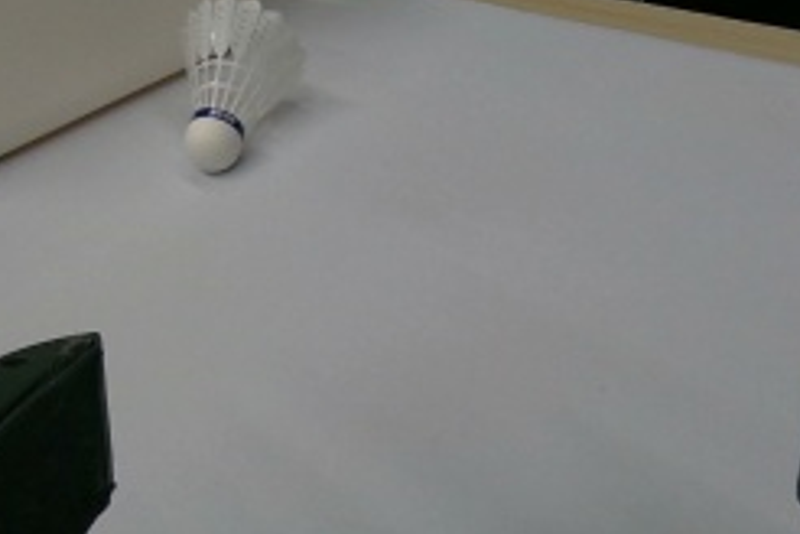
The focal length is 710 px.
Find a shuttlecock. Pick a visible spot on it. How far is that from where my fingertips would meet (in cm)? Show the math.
Where the fingertips would meet: at (438, 344), depth ~ 11.2 cm
Shuttlecock: at (232, 66), depth ~ 33.1 cm
Ahead = object depth - fingertip depth = 33.1 - 11.2 = 21.9 cm
Right of the fingertips ~ -7.9 cm
Down from the fingertips ~ -11.7 cm
Straight-line distance = sqrt(ahead**2 + right**2 + down**2) = sqrt(21.9**2 + (-7.9)**2 + (-11.7)**2) = 26.1 cm
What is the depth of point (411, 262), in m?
0.268
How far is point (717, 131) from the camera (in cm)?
31.0
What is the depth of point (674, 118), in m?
0.322
